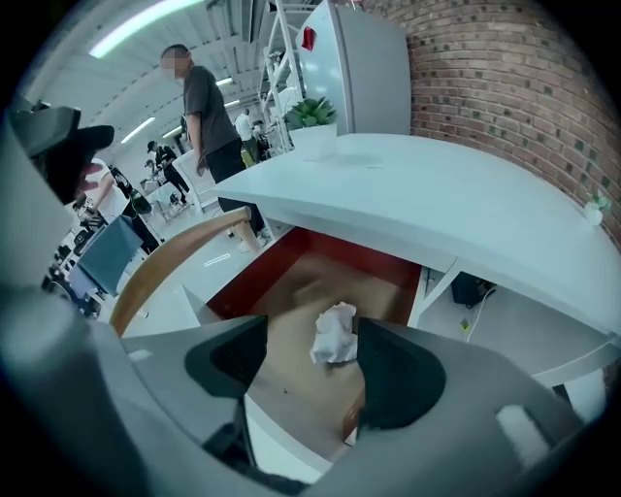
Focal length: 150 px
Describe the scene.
A gripper with two dark fingertips is held over a desk with a white top, in a large workspace with a brick wall and bright ceiling lights. Beneath the desktop is a compartment holding a crumpled white item, and a potted plant sits on top. Several people are in the background, one of them standing nearby in a dark T-shirt.
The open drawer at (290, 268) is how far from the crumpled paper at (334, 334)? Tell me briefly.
Looks like 197 millimeters.
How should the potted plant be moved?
Grip the pot, keep it upright.
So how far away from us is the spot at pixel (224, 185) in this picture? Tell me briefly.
Roughly 196 millimeters from the viewpoint.
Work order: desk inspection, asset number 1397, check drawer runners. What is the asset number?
The asset number is 1397.
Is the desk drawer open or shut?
The drawer is open.
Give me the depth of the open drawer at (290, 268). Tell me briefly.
The open drawer at (290, 268) sits about 368 millimeters away.
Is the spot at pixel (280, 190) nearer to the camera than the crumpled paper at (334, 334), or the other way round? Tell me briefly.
Going with the spot at pixel (280, 190).
